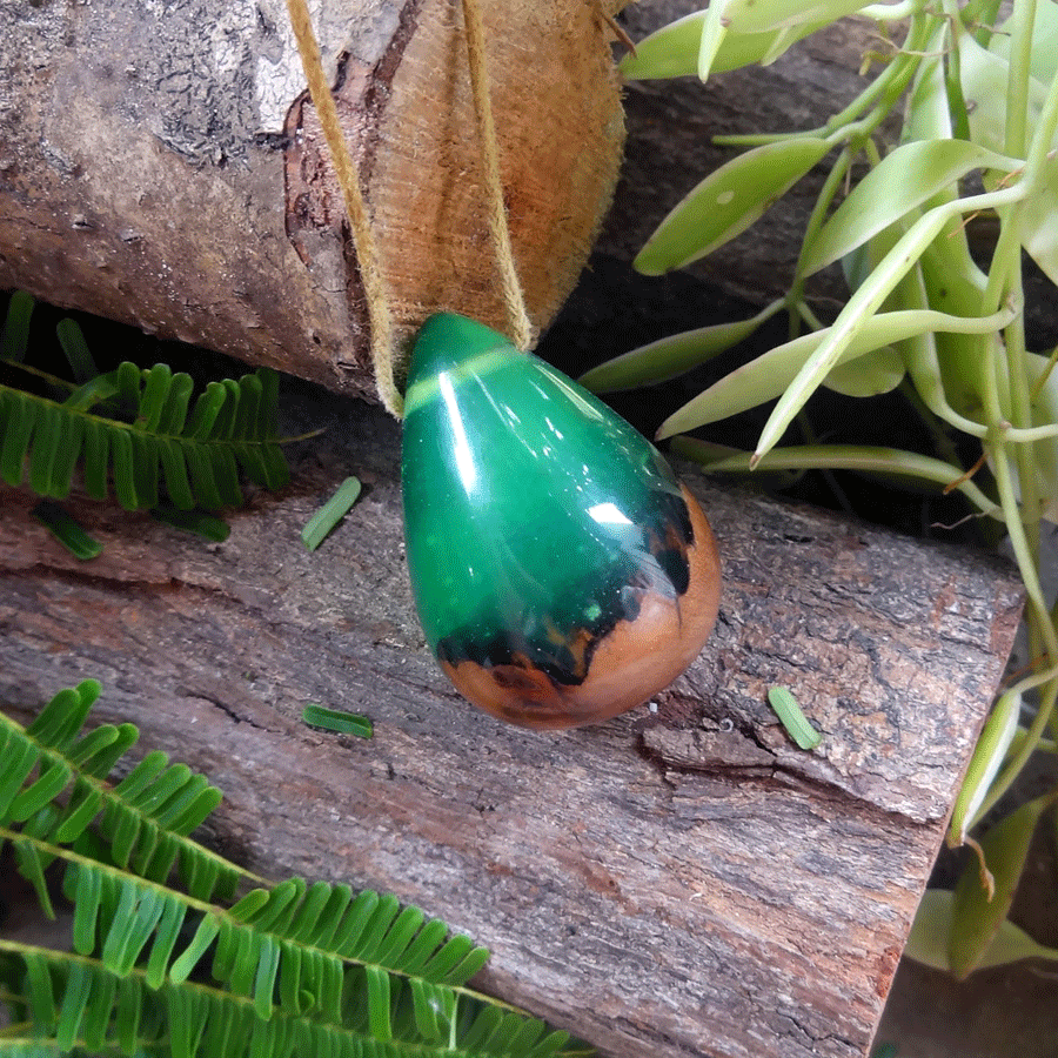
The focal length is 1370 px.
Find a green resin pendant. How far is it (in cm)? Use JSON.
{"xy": [543, 535], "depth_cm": 14.6}
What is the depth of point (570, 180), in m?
0.176
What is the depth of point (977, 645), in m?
0.174
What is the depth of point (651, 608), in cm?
14.8
